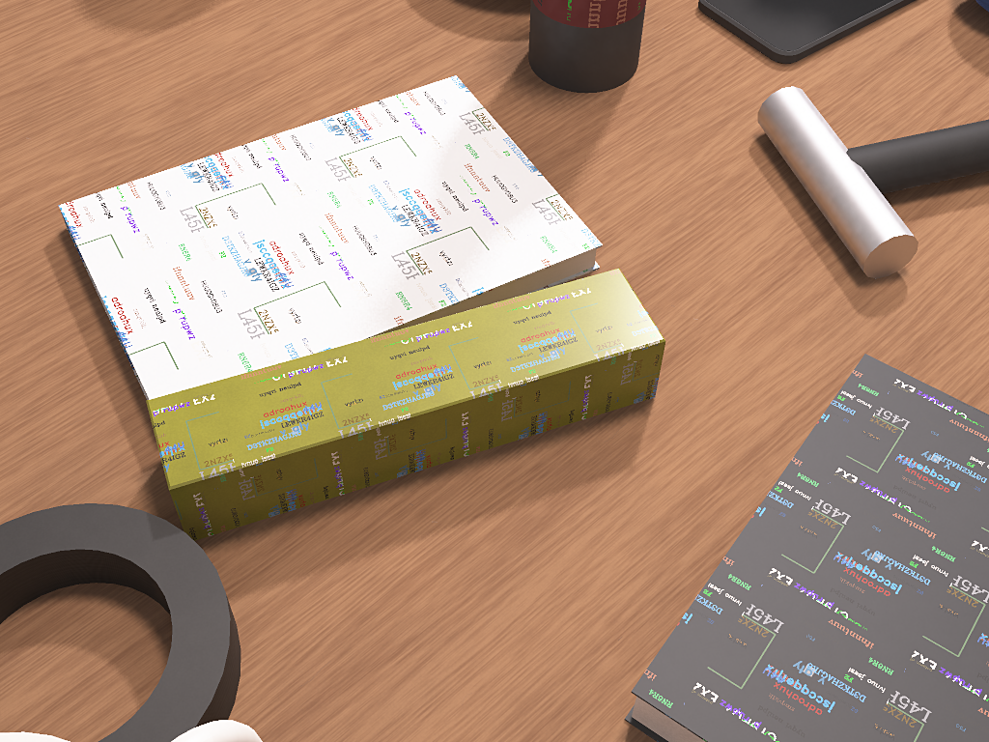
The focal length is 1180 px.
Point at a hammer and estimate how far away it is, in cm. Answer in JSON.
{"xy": [867, 174], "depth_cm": 55.3}
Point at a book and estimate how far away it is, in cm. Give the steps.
Pixel: (324, 238)
Endpoints: (105, 311), (537, 170)
Size in the image = √((537 - 105)² + (311 - 170)²) = 454 px
True size ≈ 20.7 cm
Distance from the camera = focal length · true size / size in the image = 1180 · 20.7 / 454 = 53.8 cm
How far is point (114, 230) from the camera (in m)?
0.531
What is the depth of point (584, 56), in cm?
60.5
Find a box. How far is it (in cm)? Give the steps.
Pixel: (403, 401)
Endpoints: (165, 472), (659, 333)
Size in the image = √((659 - 165)² + (472 - 333)²) = 513 px
True size ≈ 19.6 cm
Distance from the camera = focal length · true size / size in the image = 1180 · 19.6 / 513 = 45.1 cm
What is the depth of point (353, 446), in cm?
43.9
